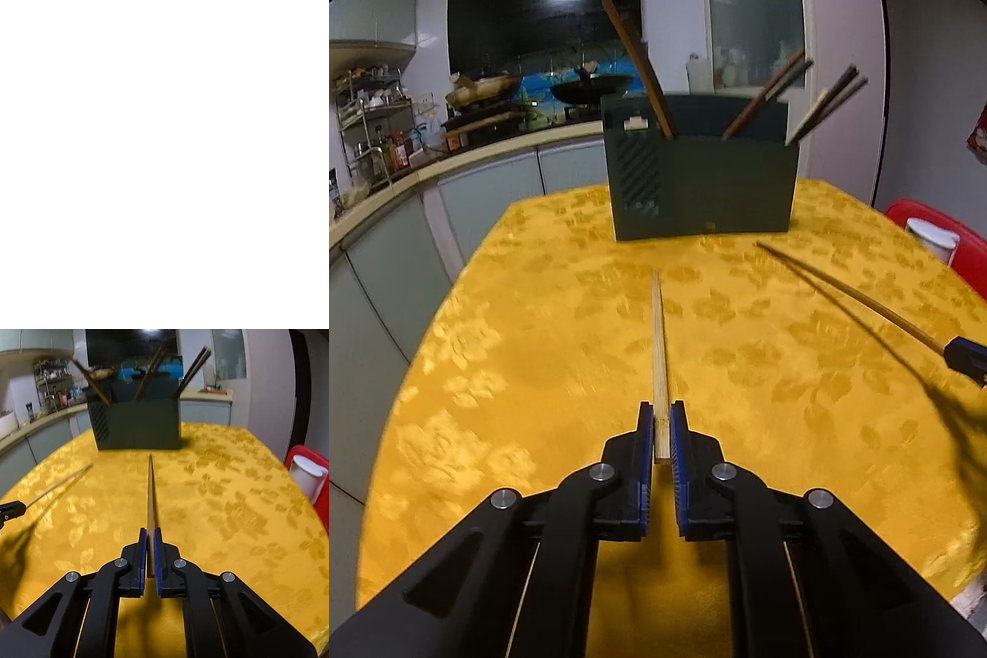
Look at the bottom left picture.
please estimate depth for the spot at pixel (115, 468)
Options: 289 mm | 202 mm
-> 289 mm
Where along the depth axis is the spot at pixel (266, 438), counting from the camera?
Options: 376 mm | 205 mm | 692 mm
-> 692 mm
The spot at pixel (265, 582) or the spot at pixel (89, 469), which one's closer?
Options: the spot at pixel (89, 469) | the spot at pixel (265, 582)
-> the spot at pixel (265, 582)
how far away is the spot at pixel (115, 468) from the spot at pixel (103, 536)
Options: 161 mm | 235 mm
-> 161 mm
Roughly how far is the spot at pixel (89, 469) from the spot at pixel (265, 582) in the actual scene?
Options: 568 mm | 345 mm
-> 345 mm
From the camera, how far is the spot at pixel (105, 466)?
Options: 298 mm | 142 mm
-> 298 mm
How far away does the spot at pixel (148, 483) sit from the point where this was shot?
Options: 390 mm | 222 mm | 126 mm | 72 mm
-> 222 mm
